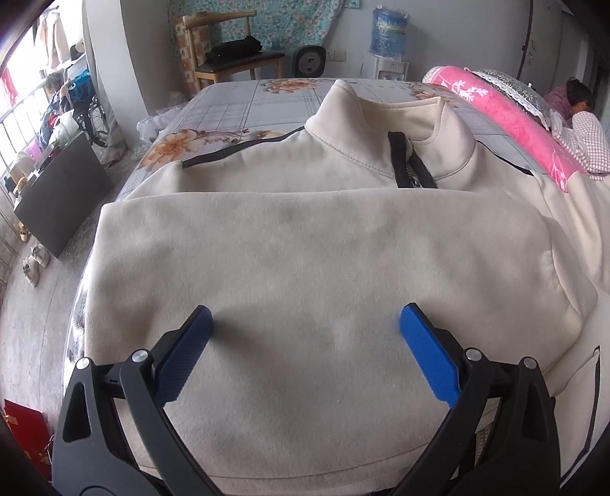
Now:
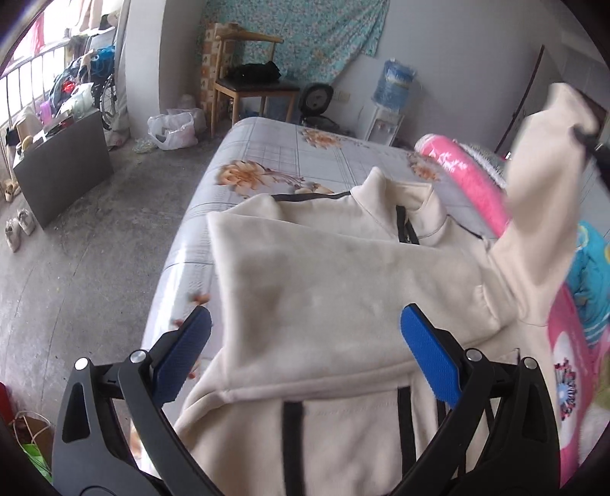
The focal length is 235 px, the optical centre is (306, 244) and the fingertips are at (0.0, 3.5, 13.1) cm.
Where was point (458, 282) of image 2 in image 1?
[513, 248]
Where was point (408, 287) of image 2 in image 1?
[419, 273]
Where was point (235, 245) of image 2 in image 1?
[110, 244]
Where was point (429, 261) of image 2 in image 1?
[459, 215]
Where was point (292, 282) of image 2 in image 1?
[175, 290]
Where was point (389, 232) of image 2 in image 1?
[377, 174]
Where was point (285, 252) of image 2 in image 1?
[171, 242]
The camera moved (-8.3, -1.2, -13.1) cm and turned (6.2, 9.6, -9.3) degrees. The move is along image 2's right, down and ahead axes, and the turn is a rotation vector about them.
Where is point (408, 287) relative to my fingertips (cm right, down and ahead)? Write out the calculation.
In image 1: (419, 273)
Lens distortion: too large to triangulate
Depth by eye ≈ 25.2 cm
Right of the camera ≈ 11.8 cm
Down from the camera ≈ 5.0 cm
From the fingertips = (right, down, depth) − fingertips = (11.8, 5.0, 25.2) − (0.0, 3.5, 13.1) = (11.8, 1.5, 12.1) cm
Between the fingers? no
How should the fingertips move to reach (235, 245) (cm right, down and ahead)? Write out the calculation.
In image 1: (110, 244)
Lens distortion: too large to triangulate
Depth by eye ≈ 22.7 cm
Right of the camera ≈ -7.1 cm
Down from the camera ≈ 0.1 cm
From the fingertips = (right, down, depth) − fingertips = (-7.1, 0.1, 22.7) − (0.0, 3.5, 13.1) = (-7.1, -3.4, 9.6) cm
Between the fingers? no
